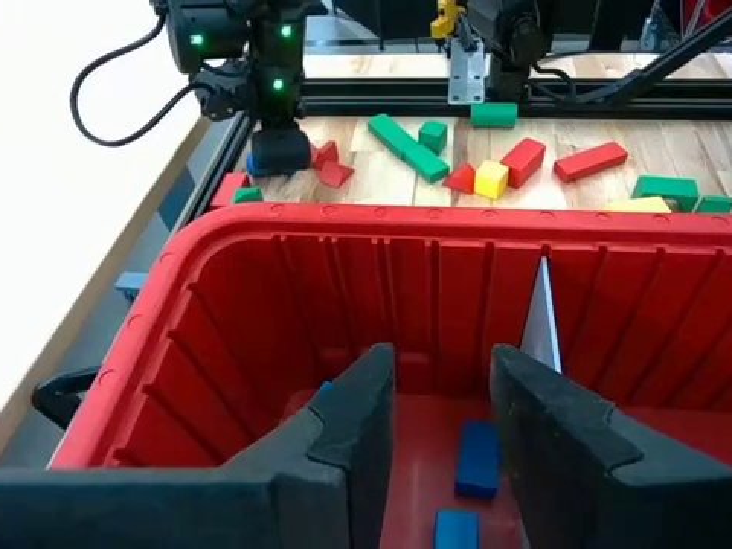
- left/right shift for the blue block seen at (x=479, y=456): 2.0in right
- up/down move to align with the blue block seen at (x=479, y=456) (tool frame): 7.7in down
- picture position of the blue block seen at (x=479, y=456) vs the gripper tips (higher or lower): lower
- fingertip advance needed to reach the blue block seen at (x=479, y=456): 8.0in
